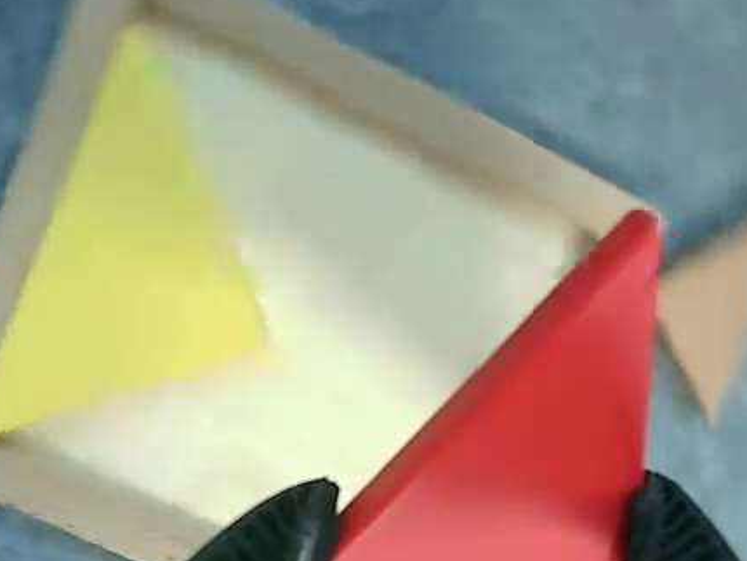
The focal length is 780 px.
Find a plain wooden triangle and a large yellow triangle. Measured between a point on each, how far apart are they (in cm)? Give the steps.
Plain wooden triangle: at (709, 296), depth ≈ 16.6 cm
Large yellow triangle: at (138, 297), depth ≈ 16.0 cm
Difference in the image plane ≈ 11.9 cm
Depth difference = 16.6 - 16.0 = 0.6 cm
Total distance = √(difference in the image plane² + depth difference²) = √(11.9² + 0.6²) = 11.9 cm
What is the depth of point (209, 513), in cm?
18.0
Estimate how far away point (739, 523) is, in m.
0.187
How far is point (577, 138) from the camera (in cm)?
16.4
